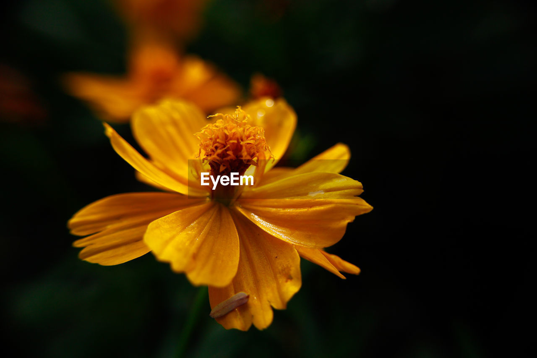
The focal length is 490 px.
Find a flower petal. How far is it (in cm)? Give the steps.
Pixel: (305, 208)
Opposite edges: (238, 210), (370, 206)
Span in the image = √((370 - 238)² + (210 - 206)²) = 132 px
Real span ≈ 2.1 cm
Distance = focal length · real span / span in the image = 490 · 2.1 / 132 = 7.8 cm
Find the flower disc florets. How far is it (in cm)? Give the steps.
Pixel: (231, 143)
Opposite edges: (199, 152), (264, 134)
Span in the image = √((264 - 199)² + (152 - 134)²) = 67 px
Real span ≈ 1.2 cm
Distance = focal length · real span / span in the image = 490 · 1.2 / 67 = 8.8 cm
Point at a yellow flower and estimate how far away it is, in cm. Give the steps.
Pixel: (225, 214)
Opposite edges: (75, 214), (369, 210)
Span in the image = √((369 - 75)² + (214 - 210)²) = 294 px
Real span ≈ 4.8 cm
Distance = focal length · real span / span in the image = 490 · 4.8 / 294 = 8.0 cm
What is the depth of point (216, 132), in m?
0.088
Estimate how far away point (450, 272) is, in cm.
11.8
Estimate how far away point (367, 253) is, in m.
0.120
